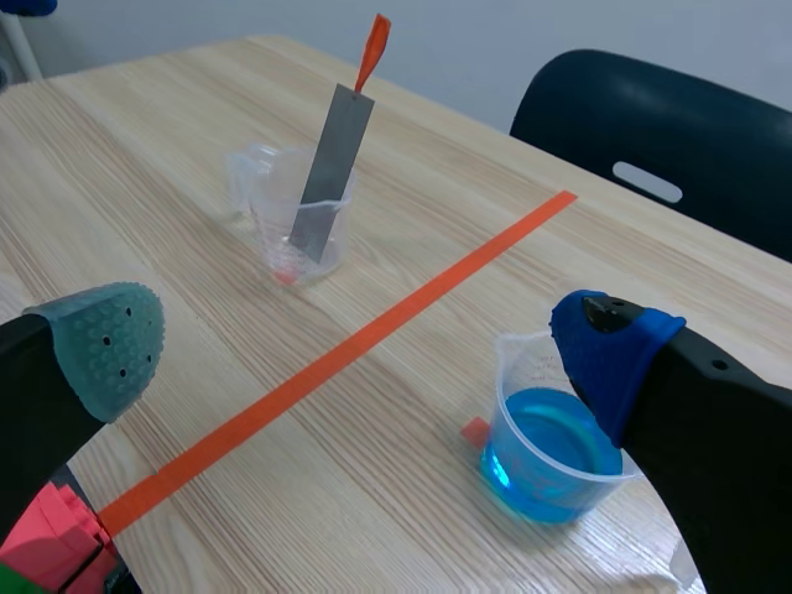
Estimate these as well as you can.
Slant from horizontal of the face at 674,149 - 79 degrees
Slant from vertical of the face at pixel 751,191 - 12 degrees
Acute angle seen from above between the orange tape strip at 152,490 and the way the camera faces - 40 degrees
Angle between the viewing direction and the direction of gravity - 45 degrees
